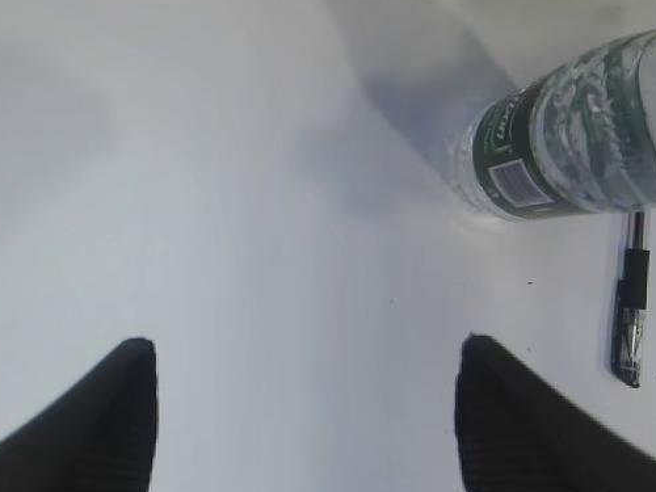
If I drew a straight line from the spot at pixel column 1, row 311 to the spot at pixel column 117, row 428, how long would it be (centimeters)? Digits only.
22
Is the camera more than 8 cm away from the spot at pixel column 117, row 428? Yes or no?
Yes.
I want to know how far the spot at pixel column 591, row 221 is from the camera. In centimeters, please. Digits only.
34
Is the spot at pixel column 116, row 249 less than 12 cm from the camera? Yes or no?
No.
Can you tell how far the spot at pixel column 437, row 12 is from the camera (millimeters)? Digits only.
324
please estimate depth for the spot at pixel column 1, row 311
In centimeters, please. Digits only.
28
